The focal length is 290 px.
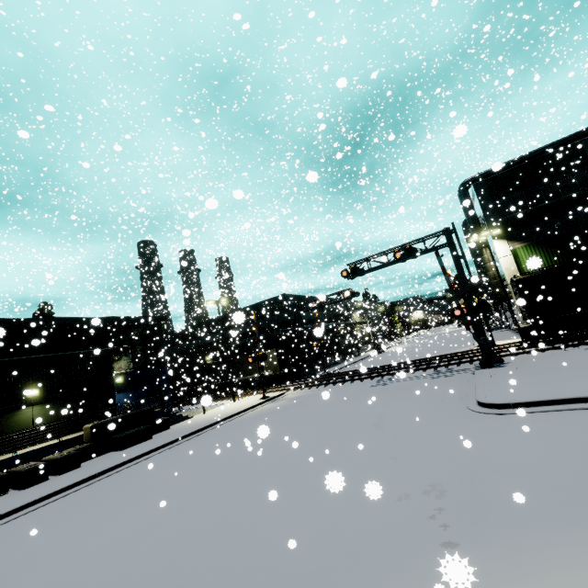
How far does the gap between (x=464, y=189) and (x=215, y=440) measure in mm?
30950

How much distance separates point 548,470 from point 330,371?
30109 millimetres

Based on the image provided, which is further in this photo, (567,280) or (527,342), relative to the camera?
(527,342)

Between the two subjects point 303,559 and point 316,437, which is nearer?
point 303,559

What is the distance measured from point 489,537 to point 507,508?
94cm

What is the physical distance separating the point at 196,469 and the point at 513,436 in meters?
10.9

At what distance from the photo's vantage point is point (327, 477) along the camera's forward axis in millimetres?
2385

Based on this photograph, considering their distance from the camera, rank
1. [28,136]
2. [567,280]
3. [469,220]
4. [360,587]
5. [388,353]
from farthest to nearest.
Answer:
1. [388,353]
2. [469,220]
3. [567,280]
4. [28,136]
5. [360,587]

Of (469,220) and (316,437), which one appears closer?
(316,437)

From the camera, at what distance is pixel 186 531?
715cm

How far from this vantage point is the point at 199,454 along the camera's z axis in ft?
44.7

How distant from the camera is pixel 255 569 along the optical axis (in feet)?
17.4

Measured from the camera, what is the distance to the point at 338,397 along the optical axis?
1986 cm

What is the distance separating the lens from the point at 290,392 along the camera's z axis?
86.7 ft

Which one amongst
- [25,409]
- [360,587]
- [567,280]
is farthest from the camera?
[567,280]

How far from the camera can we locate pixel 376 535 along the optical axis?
18.0 ft

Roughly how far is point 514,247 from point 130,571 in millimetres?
32238

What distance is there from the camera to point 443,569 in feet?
4.71

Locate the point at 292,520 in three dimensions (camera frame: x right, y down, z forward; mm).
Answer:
(-31, 5088, 6605)

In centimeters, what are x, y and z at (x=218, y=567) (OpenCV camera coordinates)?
(-144, 520, 560)

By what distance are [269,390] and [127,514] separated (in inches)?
787

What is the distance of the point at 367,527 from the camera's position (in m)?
5.77

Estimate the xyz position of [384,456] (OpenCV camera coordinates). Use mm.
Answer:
(2739, 4908, 8898)
